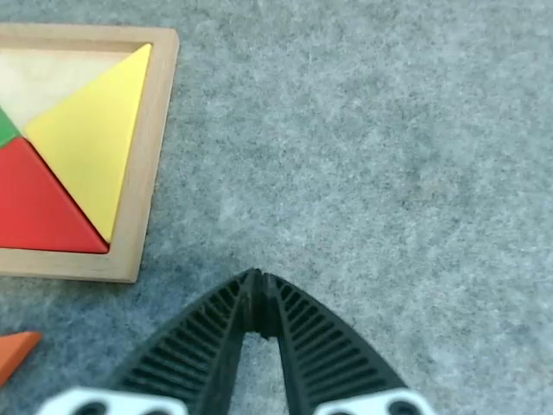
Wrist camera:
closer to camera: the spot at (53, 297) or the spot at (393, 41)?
Of the spot at (53, 297) and the spot at (393, 41), the one in front from the camera's view is the spot at (53, 297).
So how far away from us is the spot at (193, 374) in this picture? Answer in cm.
In this image, the depth of the spot at (193, 374) is roughly 8.5 cm.
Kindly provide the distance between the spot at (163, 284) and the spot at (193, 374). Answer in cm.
The segment joining the spot at (163, 284) and the spot at (193, 374) has a length of 7.6 cm.
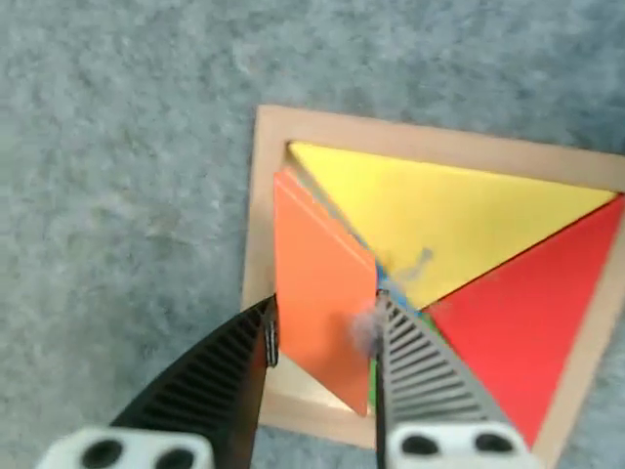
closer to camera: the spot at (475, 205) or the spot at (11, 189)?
Of the spot at (475, 205) and the spot at (11, 189), the one in front from the camera's view is the spot at (475, 205).
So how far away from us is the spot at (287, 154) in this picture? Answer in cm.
In this image, the depth of the spot at (287, 154) is roughly 13.6 cm.
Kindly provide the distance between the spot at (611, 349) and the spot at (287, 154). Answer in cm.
The segment joining the spot at (611, 349) and the spot at (287, 154) has a length of 12.7 cm.
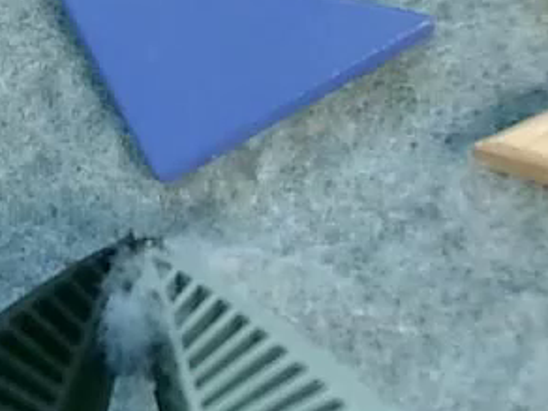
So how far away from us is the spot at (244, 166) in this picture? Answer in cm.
In this image, the depth of the spot at (244, 166) is roughly 13.3 cm.
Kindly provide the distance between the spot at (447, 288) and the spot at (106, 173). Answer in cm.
The segment joining the spot at (447, 288) and the spot at (106, 173) has a length of 5.5 cm.
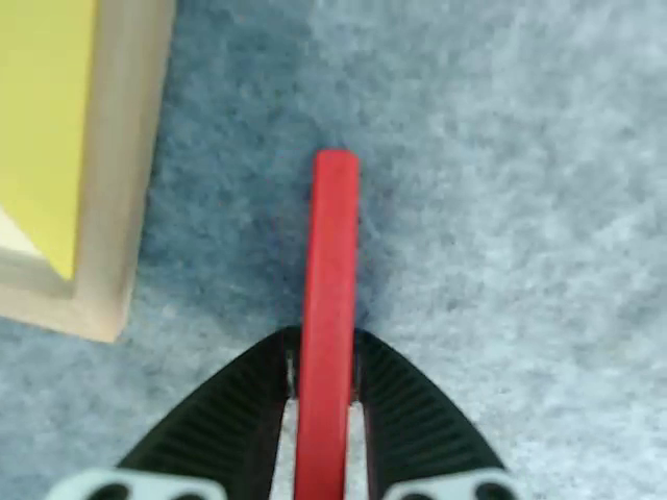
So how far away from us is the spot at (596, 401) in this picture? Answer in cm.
In this image, the depth of the spot at (596, 401) is roughly 12.5 cm.
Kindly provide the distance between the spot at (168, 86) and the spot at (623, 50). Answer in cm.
The segment joining the spot at (168, 86) and the spot at (623, 50) has a length of 8.6 cm.
